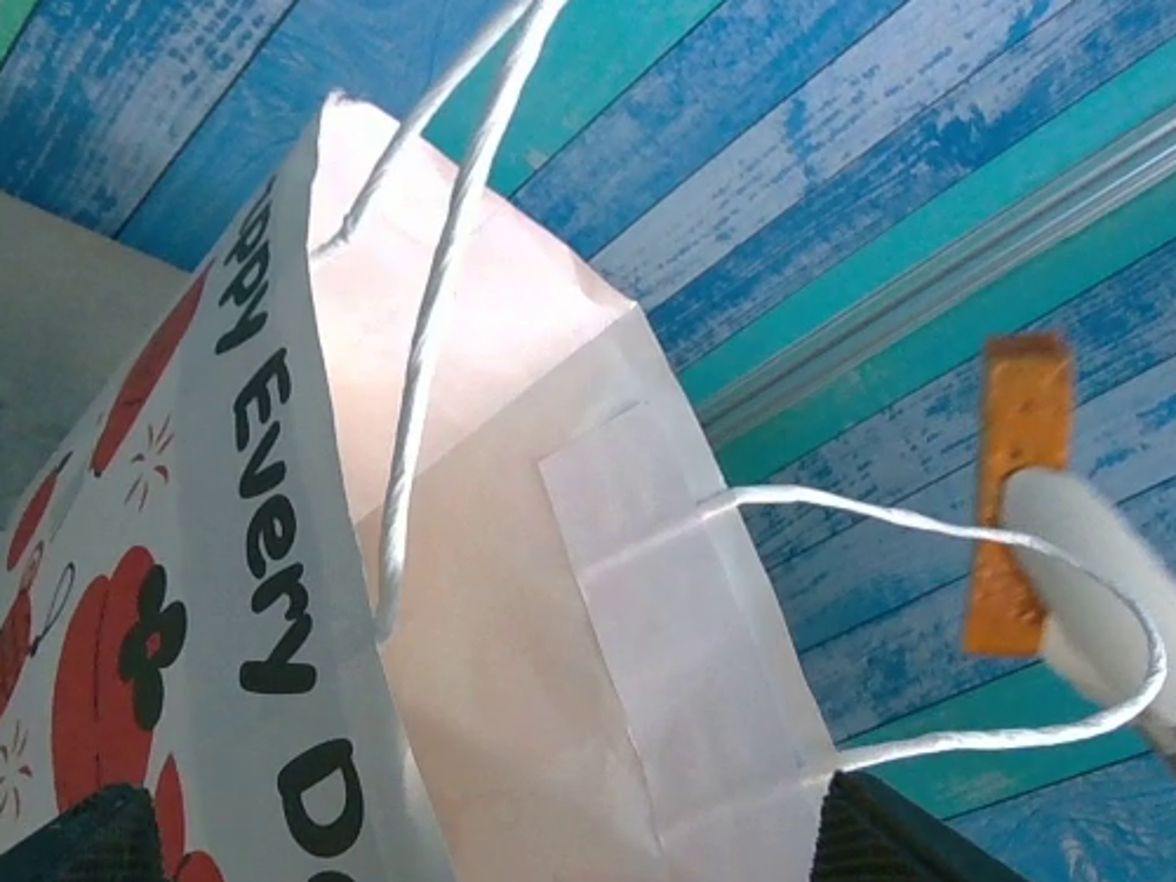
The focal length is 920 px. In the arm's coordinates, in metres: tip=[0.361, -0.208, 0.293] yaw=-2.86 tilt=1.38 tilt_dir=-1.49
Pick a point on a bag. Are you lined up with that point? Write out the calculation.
Bag: pixel (502, 650)
Spot straight below the gripper: below the image
Gap right in the image ~ 0.096 m
Gap up in the image ~ 0.125 m
Image right, in the arm's axes = (cos(yaw), sin(yaw)) = (cos(-2.86), sin(-2.86)) = (-0.961, -0.278)
Image up, in the arm's axes = (-sin(yaw), cos(yaw)) = (0.278, -0.961)
Move = gap right * image right + gap up * image up = 0.096 * (-0.961, -0.278) + 0.125 * (0.278, -0.961) = (-0.058, -0.147) m
Goal = tip + move = (0.361, -0.208) + (-0.058, -0.147) = (0.303, -0.355) m
Distance to move = sqrt((-0.058)**2 + (-0.147)**2) = 0.158 m
Lined up (within 0.02 m)? 0.158 >= 0.02, so no
